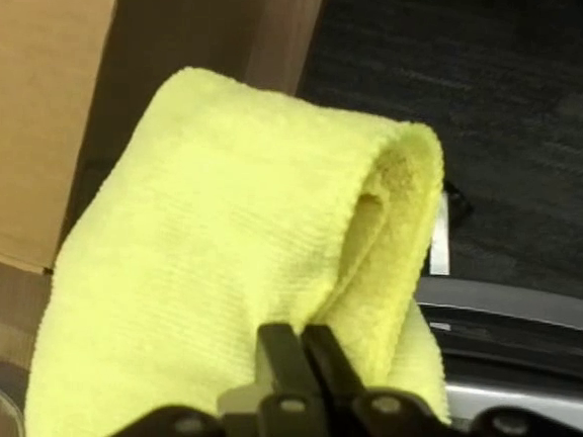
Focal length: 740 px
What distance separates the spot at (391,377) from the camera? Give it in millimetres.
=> 164 millimetres
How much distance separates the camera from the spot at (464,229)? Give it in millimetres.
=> 1237 millimetres
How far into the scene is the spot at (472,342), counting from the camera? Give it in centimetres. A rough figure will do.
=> 71 centimetres
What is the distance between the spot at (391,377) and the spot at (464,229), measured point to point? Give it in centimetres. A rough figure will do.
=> 110 centimetres
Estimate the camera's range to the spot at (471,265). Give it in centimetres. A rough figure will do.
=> 124 centimetres
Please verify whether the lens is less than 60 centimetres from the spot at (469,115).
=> Nope
